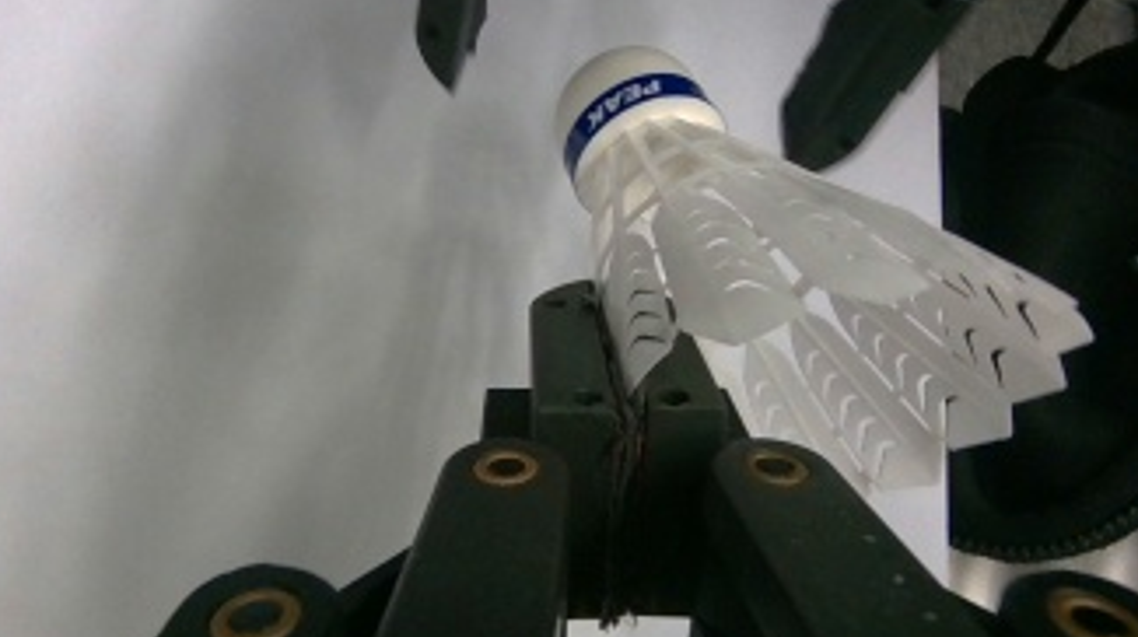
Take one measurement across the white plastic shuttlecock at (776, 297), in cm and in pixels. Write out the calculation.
Actual span ≈ 6.0 cm
Edges: (571, 174), (1006, 436)
Span in the image = √((1006 − 571)² + (436 − 174)²) = 508 px
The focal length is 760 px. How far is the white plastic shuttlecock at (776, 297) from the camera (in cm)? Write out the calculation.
Distance from the camera = focal length × actual span ÷ span in the image = 760 × 6.0 ÷ 508 = 9.0 cm
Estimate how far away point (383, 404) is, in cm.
17.5
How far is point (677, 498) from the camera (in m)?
0.082
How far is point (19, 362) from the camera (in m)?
0.163
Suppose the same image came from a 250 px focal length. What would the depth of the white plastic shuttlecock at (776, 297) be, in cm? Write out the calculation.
Distance from the camera = focal length × actual span ÷ span in the image = 250 × 6.0 ÷ 508 = 3.0 cm
